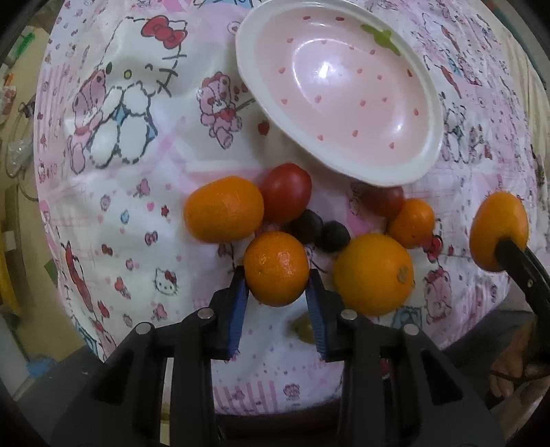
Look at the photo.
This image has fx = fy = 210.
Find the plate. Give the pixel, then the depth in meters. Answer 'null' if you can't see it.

(261,89), 0.11 m

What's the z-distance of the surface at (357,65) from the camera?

0.15 m

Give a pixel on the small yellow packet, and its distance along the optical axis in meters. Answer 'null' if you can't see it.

null

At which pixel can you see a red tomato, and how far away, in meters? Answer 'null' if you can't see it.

(385,200), 0.14 m

